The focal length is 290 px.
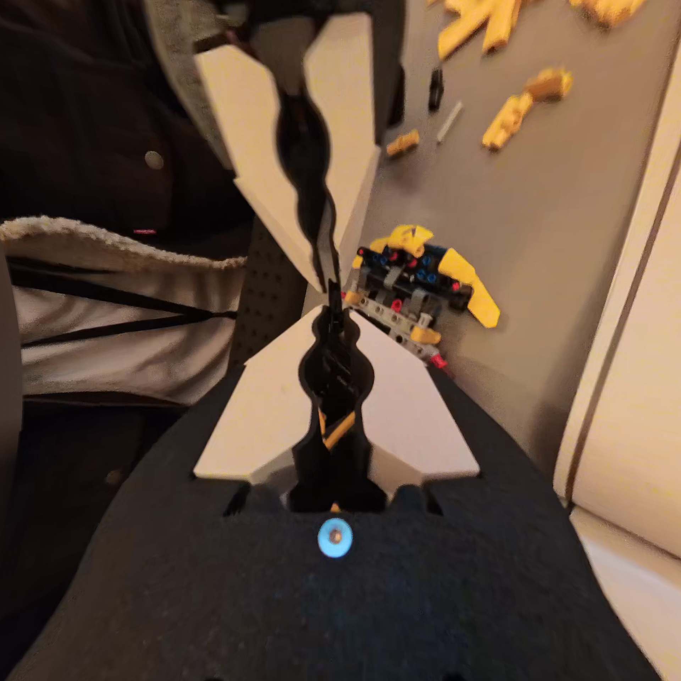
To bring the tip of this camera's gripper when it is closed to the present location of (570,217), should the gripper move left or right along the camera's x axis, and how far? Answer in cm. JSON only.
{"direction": "right", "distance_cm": 11.2}

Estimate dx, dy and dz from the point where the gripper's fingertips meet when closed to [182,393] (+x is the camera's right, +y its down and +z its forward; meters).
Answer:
(-0.207, 0.085, 0.223)

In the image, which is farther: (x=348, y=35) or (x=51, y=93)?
(x=51, y=93)

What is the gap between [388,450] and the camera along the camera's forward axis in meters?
0.07

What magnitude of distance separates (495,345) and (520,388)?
1.00 inches

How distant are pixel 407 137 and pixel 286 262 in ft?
0.49

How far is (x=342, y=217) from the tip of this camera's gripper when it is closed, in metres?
0.05

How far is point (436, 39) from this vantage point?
20.4 cm

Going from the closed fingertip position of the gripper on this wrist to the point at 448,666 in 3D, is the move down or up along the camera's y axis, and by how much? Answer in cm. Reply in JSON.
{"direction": "down", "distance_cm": 5.8}

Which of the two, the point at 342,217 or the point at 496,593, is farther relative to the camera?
the point at 342,217

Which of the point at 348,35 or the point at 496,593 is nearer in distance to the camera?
the point at 496,593

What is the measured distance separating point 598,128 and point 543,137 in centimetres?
2.3

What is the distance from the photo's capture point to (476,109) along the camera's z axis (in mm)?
178

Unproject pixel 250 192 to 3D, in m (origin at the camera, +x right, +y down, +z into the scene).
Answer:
(-0.039, -0.064, 0.125)

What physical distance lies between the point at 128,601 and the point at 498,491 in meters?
0.07

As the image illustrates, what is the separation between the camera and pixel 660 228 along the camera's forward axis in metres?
0.11

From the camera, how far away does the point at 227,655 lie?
0.04 m

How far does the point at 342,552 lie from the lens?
51mm

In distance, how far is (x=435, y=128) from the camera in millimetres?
198

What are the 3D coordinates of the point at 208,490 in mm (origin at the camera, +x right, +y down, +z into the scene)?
(-28, 32, 61)

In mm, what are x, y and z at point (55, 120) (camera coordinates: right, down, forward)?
(-217, -168, 218)

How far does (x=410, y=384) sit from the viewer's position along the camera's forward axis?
8.8 centimetres

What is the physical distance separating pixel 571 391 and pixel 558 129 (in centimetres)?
13.1

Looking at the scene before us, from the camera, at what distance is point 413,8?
22.2 centimetres

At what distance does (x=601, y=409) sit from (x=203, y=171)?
14.03 inches

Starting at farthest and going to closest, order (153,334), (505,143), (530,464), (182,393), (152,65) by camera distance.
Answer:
(182,393) → (153,334) → (152,65) → (505,143) → (530,464)

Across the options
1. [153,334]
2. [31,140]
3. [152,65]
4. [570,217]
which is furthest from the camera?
[153,334]
